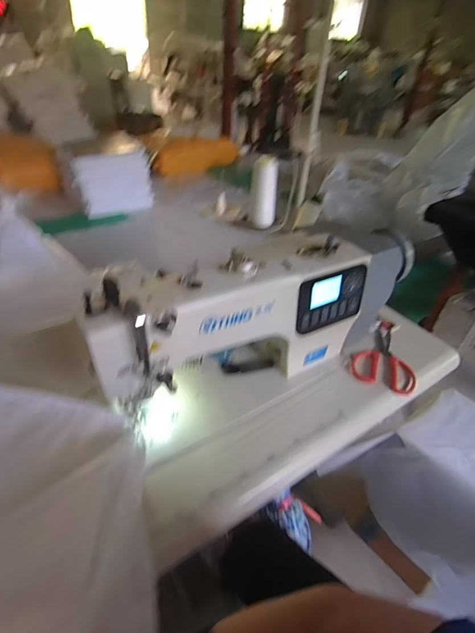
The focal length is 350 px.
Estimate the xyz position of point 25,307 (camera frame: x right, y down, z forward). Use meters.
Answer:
(-0.730, -0.030, 1.204)

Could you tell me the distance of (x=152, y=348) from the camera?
1.429 feet

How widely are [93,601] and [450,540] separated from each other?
82.4 centimetres

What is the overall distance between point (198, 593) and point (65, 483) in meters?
0.78

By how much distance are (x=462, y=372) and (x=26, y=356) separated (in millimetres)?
1951

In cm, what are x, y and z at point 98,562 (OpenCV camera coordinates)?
(-14.6, 25.8, 36.5)

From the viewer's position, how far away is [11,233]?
3.719ft

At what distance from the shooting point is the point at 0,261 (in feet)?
3.69

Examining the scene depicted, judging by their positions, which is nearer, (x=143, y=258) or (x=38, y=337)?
(x=38, y=337)

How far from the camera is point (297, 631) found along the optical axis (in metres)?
0.29

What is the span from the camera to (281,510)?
2.264 ft

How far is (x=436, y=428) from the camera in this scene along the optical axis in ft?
2.79

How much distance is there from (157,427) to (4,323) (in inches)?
33.93

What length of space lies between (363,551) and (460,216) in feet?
4.45

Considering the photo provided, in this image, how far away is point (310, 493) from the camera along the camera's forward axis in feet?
3.80

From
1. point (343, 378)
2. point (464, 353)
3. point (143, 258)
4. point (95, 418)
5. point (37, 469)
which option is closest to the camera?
point (37, 469)

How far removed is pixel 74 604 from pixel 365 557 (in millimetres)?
1095

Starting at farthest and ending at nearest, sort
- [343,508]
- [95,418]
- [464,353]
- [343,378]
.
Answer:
[464,353]
[343,508]
[343,378]
[95,418]

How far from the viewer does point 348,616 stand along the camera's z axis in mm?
291

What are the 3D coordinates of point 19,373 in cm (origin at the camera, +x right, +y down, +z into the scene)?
(-41.4, 10.9, 66.4)

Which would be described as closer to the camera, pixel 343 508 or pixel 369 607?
pixel 369 607

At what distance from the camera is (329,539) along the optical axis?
1183 mm

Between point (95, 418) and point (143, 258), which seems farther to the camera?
point (143, 258)
